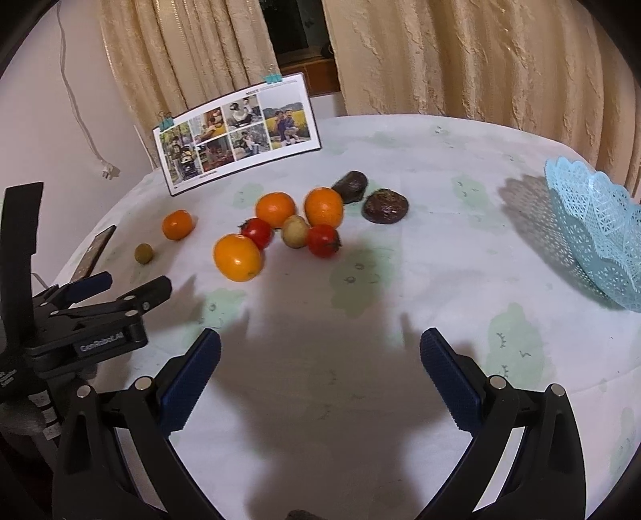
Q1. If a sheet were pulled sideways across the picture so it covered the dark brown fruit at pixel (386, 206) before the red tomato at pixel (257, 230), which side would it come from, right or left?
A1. Right

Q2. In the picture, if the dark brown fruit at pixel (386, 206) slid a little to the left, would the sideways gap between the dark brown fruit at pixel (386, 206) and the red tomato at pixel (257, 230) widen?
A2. No

